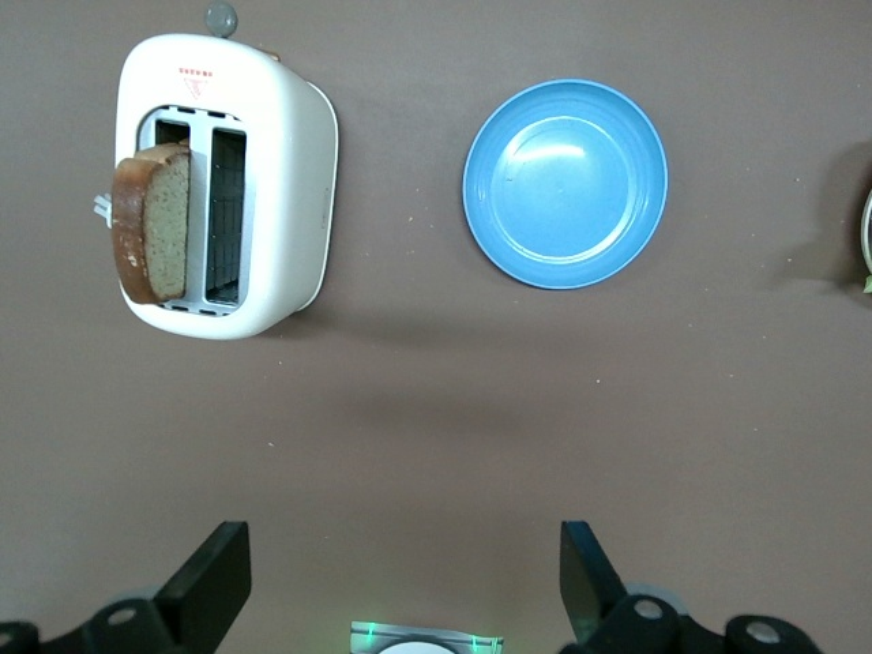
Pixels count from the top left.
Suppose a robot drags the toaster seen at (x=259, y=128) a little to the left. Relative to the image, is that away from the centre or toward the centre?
away from the centre
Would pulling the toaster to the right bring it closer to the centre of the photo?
yes
